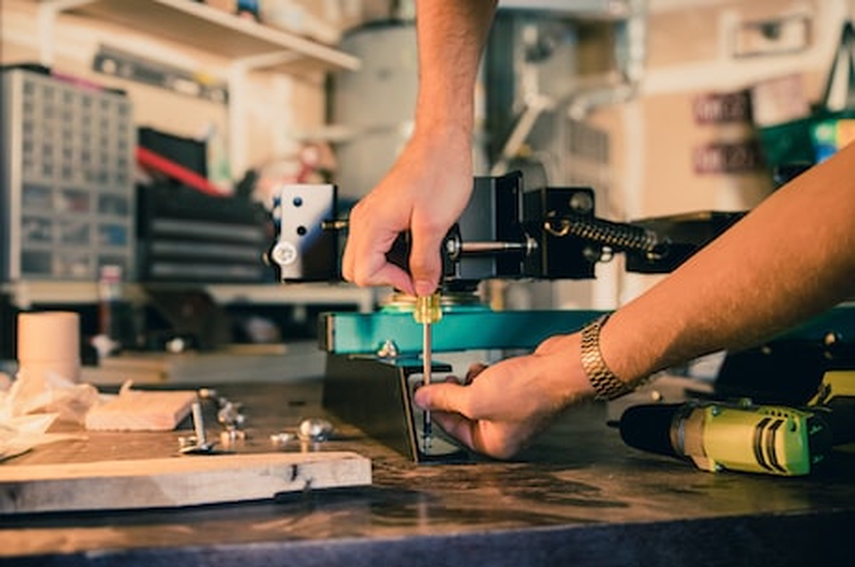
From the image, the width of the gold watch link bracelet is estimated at 19mm.
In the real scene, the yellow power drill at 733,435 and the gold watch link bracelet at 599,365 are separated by 119mm, point to point.
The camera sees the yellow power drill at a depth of 1113mm.
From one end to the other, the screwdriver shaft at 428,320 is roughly 134mm.
